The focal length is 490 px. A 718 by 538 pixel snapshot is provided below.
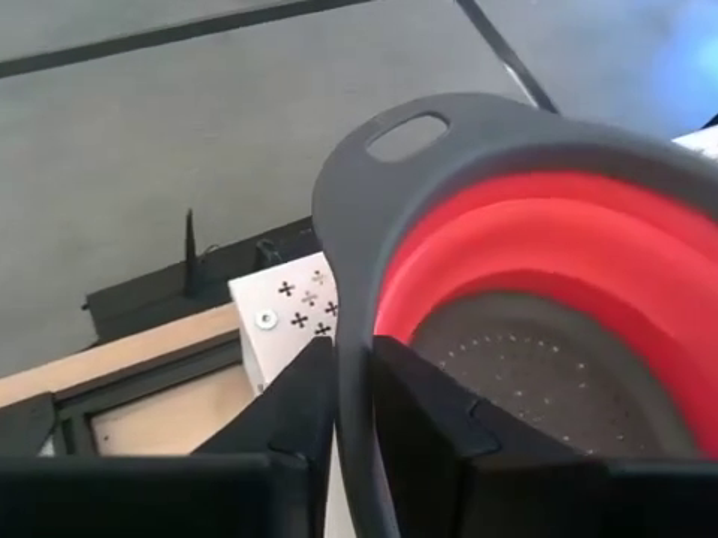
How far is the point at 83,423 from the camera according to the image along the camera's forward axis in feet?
0.958

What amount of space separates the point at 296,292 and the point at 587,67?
2.054 metres

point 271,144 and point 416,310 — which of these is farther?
point 271,144

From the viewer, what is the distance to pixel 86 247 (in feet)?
4.175

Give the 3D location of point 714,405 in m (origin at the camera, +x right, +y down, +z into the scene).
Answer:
(0.112, 0.043, 0.163)

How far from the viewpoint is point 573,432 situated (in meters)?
0.163

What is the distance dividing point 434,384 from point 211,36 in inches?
75.30

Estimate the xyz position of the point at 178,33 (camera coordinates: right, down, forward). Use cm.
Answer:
(-64.7, -84.4, 168.2)

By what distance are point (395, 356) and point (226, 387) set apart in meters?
0.258

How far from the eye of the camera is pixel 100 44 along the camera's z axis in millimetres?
1605

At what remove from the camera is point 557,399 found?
0.544ft

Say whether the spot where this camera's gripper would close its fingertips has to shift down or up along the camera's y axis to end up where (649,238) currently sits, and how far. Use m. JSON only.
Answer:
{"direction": "up", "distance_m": 0.030}

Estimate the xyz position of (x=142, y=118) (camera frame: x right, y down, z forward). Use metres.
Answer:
(-0.694, -0.482, 1.496)

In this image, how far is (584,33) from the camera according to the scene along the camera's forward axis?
1.998 meters

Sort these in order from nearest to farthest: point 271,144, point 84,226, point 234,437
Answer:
1. point 234,437
2. point 84,226
3. point 271,144

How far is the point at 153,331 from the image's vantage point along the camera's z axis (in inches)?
12.96

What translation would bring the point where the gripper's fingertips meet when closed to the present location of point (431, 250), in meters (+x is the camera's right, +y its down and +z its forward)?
(0.023, -0.026, 0.047)

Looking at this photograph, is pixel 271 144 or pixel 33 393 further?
pixel 271 144

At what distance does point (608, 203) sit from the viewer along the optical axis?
16.6 centimetres

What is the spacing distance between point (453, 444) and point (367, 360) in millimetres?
43

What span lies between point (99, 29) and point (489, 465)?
2.042 meters

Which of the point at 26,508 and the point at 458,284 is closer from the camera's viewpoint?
the point at 26,508

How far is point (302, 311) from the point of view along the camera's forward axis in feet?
0.712

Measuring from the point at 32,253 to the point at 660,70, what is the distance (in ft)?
7.466

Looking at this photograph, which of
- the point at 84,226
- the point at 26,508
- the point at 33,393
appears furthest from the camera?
the point at 84,226

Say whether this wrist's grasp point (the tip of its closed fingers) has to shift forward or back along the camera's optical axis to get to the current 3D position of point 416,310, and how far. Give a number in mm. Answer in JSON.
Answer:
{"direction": "forward", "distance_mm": 48}

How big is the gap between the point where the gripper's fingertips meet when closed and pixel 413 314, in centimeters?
5.0
